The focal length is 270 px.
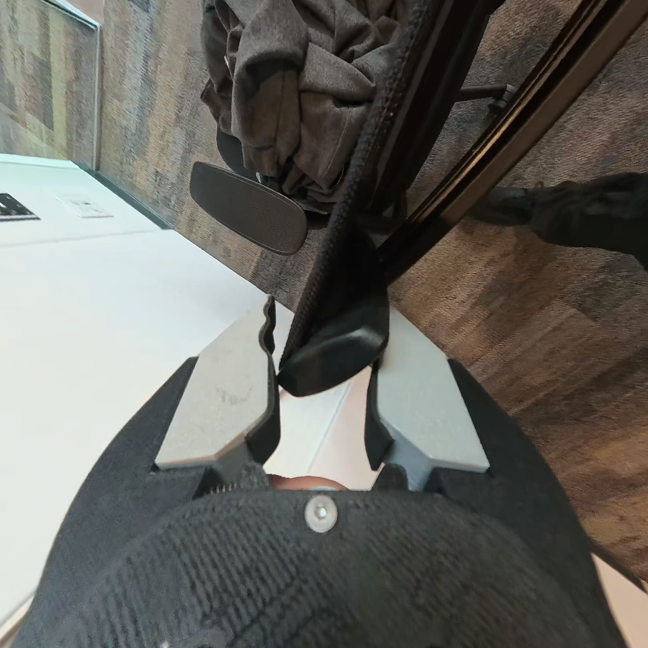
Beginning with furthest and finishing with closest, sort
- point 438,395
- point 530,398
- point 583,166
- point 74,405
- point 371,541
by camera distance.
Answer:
point 530,398 → point 583,166 → point 74,405 → point 438,395 → point 371,541

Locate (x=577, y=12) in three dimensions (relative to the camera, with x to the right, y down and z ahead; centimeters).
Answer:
(8.3, -10.1, 8.9)

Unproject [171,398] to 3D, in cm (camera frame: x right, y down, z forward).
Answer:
(-4.3, 2.1, 7.7)

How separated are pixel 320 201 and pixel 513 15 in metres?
0.760

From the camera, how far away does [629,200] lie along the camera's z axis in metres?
0.515

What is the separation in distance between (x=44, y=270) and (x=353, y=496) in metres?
1.160

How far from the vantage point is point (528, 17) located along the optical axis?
68.9 centimetres

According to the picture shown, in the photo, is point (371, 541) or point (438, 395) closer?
point (371, 541)

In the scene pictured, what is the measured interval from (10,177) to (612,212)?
186.8 cm

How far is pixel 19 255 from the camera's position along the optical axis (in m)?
0.816

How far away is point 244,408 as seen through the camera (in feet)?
0.244

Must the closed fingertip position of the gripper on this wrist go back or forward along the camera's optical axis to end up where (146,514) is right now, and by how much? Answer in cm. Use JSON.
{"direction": "back", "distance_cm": 9.9}

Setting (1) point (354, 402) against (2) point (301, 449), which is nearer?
(2) point (301, 449)

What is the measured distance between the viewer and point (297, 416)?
2.935ft

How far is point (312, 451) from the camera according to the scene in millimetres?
817

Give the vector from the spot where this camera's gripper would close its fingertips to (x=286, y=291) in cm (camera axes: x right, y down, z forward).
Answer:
(-17.2, -13.6, 110.4)

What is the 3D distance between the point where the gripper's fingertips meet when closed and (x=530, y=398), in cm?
124.6

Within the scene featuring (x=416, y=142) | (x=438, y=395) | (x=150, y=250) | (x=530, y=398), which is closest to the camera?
(x=438, y=395)

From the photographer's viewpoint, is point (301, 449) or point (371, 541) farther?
point (301, 449)

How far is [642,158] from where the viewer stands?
71.4 cm

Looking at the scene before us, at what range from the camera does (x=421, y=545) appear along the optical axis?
4.6 centimetres

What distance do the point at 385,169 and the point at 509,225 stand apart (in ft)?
3.134

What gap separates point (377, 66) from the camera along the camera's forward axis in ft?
1.275

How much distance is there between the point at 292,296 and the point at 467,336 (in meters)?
0.753

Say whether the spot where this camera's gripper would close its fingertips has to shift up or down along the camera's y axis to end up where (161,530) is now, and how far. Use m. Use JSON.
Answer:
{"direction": "down", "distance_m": 0.051}

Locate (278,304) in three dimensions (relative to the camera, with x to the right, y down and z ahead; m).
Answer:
(-0.214, -0.093, 1.281)

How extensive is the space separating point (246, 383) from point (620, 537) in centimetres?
187.3
